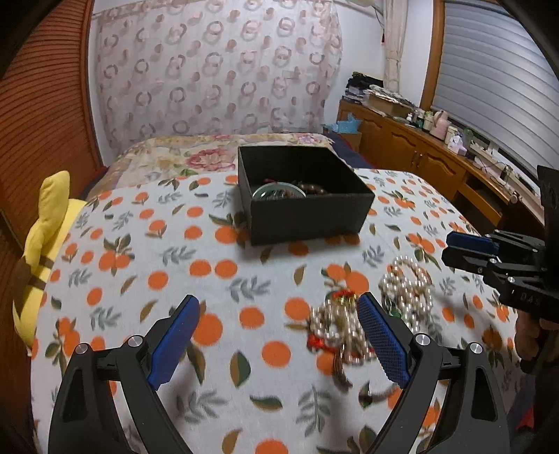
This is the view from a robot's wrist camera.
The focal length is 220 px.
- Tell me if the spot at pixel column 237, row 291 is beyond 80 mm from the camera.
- Yes.
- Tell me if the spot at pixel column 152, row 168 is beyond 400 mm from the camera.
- Yes.
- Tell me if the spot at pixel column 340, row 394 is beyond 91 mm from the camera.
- Yes.
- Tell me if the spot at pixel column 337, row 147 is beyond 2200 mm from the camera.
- No.
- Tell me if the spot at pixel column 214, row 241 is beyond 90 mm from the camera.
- Yes.
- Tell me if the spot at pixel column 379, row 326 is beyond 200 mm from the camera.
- No.
